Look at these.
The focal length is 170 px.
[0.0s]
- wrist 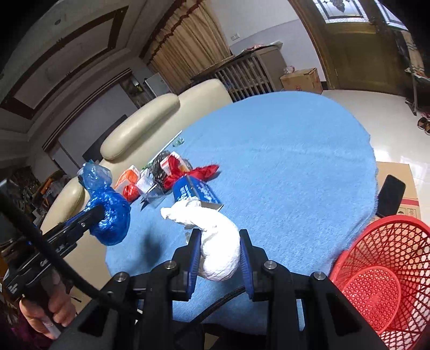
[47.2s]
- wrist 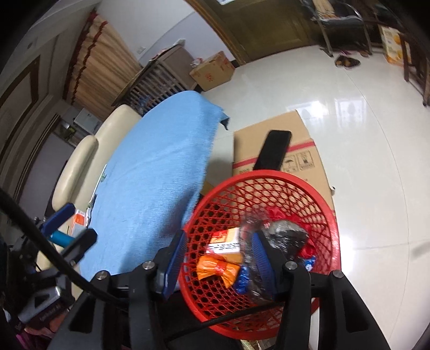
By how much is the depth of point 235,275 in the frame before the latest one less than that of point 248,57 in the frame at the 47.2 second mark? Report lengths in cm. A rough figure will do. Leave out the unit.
165

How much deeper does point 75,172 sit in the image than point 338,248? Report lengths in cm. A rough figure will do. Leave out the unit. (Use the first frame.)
302

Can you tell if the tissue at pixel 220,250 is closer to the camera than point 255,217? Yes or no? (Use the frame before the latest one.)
yes

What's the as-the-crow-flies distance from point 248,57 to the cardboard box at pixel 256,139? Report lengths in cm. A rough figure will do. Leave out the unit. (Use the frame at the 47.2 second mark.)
229

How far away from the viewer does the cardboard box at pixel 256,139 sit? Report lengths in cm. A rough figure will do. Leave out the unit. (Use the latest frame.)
46

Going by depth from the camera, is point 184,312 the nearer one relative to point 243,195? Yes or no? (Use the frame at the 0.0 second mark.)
yes

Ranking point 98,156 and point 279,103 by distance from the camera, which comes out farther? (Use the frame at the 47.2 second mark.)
point 279,103

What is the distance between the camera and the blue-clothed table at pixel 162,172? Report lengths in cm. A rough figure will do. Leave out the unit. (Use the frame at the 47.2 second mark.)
32

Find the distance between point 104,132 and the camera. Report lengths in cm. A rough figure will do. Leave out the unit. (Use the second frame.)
83

